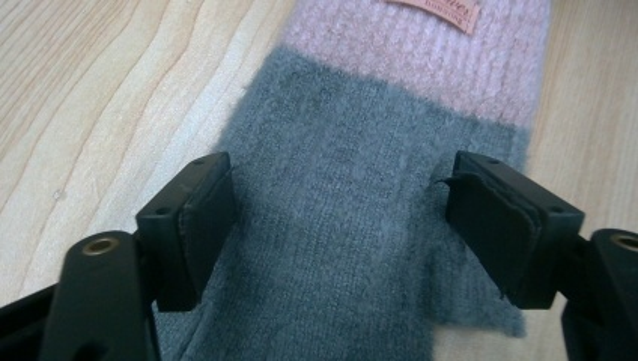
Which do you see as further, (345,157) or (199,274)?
(345,157)

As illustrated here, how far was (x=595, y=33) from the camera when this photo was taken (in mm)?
147

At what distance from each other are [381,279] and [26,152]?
130mm

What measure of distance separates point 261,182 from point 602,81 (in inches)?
5.98

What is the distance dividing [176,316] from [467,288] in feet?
0.281

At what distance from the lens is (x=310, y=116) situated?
0.366ft

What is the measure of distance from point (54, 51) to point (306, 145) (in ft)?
0.360

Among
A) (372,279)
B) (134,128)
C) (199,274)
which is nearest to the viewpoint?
(199,274)

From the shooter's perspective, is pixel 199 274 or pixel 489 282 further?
pixel 489 282

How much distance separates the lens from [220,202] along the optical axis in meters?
0.087

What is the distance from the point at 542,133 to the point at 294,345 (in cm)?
12.3

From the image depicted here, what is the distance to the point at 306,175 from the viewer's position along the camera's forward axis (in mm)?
104

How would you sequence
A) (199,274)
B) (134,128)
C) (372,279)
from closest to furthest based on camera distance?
(199,274) < (372,279) < (134,128)

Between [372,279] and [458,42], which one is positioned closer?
[372,279]

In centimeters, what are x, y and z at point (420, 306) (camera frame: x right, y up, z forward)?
(3.1, -3.8, 9.7)

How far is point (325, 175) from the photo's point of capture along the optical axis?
10.4cm

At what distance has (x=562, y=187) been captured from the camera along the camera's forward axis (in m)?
0.124

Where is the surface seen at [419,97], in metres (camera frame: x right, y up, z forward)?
(0.037, 0.030, 0.118)

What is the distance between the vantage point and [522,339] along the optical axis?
10.3 cm

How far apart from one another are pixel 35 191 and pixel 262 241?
83 millimetres

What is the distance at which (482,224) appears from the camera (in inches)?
3.32

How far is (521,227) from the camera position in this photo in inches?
2.77

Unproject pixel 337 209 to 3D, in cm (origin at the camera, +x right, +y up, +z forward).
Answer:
(0.6, -0.9, 10.1)
